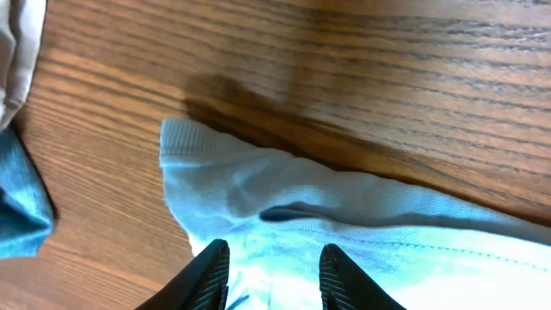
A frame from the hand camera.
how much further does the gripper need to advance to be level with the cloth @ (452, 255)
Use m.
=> Approximately 0.006 m
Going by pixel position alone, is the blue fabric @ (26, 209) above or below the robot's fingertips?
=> Above
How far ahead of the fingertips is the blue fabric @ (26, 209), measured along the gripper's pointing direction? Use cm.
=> Approximately 7.6 cm
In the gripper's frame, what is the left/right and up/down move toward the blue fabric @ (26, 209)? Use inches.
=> 6.4 in left, then 1.5 in down
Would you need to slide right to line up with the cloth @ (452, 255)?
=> Yep
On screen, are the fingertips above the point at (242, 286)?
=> Yep
